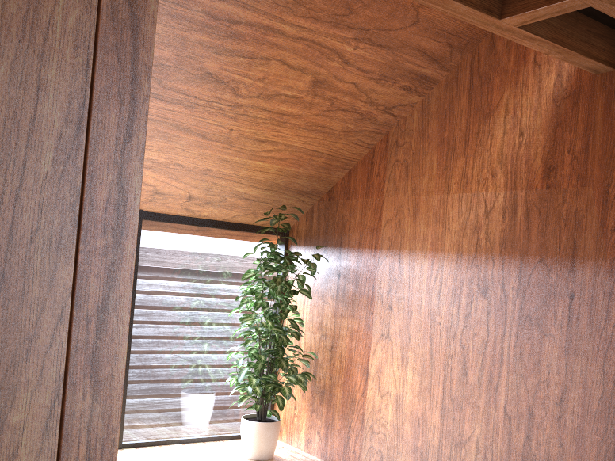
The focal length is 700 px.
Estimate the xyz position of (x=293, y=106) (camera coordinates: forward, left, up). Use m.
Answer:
(4.03, 0.08, 0.70)

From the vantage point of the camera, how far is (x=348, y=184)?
4.74m

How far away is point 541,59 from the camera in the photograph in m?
3.57

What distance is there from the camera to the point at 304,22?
137 inches

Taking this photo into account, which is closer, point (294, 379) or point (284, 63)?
point (284, 63)

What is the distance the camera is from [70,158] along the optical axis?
1.35m

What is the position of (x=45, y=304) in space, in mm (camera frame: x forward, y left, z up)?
(1324, 495, -140)

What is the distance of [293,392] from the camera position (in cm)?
500

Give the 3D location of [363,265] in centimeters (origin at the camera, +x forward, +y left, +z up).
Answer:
(452, -36, -23)

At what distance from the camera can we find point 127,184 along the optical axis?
142 centimetres

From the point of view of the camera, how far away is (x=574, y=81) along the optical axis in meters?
3.40

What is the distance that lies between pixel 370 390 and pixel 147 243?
174 cm

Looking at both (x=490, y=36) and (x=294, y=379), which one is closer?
(x=490, y=36)

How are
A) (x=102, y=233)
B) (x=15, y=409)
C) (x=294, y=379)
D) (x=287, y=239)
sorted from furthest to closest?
(x=287, y=239) > (x=294, y=379) > (x=102, y=233) > (x=15, y=409)

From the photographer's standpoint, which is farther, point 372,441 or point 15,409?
point 372,441

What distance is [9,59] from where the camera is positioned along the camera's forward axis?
1.29 meters

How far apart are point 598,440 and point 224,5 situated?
2592mm

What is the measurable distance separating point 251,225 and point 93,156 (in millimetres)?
3706

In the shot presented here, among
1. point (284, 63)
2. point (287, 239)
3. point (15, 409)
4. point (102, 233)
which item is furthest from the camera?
point (287, 239)

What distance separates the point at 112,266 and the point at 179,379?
354cm

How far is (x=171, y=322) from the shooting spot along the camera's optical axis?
474 centimetres

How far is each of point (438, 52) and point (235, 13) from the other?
1201 millimetres

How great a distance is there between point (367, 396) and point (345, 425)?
0.30 meters
